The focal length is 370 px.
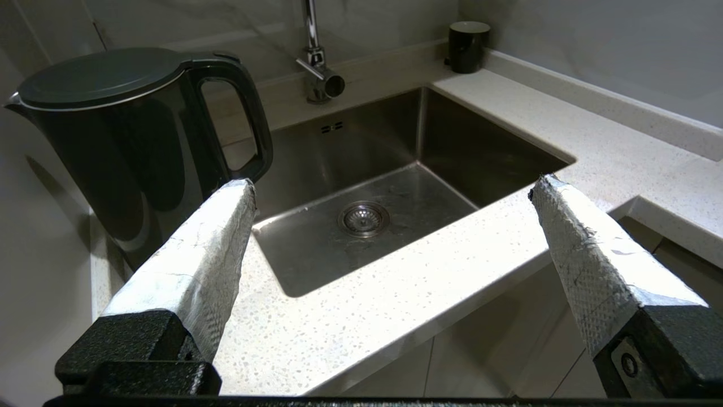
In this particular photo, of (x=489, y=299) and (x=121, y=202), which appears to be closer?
(x=121, y=202)

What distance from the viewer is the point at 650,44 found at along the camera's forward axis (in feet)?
1.98

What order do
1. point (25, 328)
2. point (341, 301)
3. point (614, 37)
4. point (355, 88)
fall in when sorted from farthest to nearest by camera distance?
point (355, 88)
point (614, 37)
point (341, 301)
point (25, 328)

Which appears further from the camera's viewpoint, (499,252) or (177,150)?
(499,252)

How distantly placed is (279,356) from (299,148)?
505mm

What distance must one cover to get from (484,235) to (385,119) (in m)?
0.47

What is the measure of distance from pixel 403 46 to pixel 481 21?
195 millimetres

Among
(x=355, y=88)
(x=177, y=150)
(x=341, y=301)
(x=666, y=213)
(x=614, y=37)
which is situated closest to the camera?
(x=177, y=150)

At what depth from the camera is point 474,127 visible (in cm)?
77.3

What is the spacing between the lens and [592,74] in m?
0.70

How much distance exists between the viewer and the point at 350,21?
79.1cm

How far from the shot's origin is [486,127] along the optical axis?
0.74m

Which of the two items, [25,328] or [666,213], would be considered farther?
[666,213]

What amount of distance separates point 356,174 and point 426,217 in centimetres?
20.0

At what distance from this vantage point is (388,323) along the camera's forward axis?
383 mm

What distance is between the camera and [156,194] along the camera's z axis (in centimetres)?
34.7

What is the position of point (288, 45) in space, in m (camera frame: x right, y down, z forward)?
(-0.148, -0.340, 0.751)

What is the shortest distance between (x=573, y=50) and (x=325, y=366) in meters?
0.75

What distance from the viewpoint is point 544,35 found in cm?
75.5

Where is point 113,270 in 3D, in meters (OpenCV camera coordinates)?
(-0.280, 0.067, 0.413)

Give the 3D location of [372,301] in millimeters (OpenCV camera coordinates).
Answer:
(13, 100, 405)

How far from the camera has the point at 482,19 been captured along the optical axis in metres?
0.87

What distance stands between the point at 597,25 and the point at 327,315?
0.70 m
